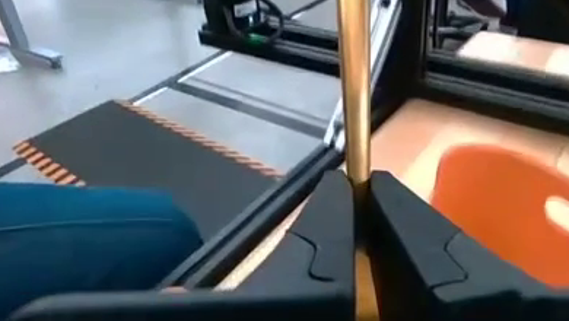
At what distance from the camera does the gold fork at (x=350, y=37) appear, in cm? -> about 9.5 centimetres
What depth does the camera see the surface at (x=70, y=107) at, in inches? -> about 90.6 inches
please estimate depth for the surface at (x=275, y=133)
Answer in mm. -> about 2021 millimetres
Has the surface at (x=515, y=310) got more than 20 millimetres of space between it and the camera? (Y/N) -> Y
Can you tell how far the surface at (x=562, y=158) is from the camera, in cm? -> about 35.5 centimetres
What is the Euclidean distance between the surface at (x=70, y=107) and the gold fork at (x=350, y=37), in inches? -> about 96.3 inches
